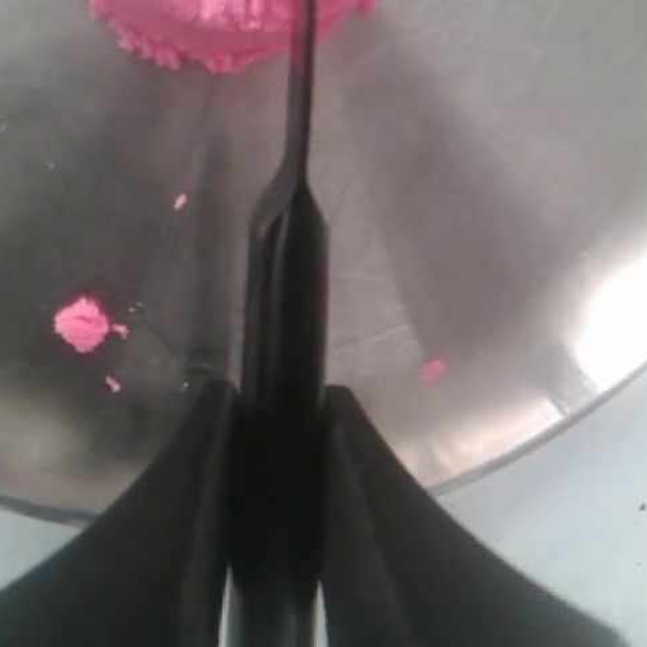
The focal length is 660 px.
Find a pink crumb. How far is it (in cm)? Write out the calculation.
Pixel: (80, 322)
Endpoints: (64, 306), (102, 343)
Apparent size = sqrt((102 - 64)^2 + (343 - 306)^2) = 53 px
Real size ≈ 1.1 cm
Distance = focal length * real size / apparent size = 660 * 1.1 / 53 = 13.7 cm
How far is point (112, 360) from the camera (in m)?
0.14
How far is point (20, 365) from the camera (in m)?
0.13
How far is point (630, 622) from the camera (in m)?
0.20
